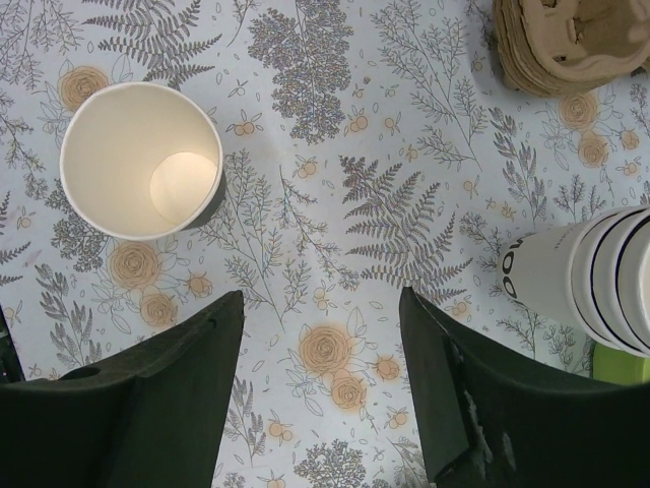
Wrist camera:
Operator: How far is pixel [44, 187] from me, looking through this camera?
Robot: About 31.8 centimeters
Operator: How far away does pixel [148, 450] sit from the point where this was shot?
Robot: About 7.1 centimeters
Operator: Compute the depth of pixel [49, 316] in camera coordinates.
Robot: About 31.7 centimeters
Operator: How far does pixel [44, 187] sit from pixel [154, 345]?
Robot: About 30.0 centimeters
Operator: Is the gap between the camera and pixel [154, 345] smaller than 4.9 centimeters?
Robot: No
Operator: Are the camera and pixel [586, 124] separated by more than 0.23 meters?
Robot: Yes
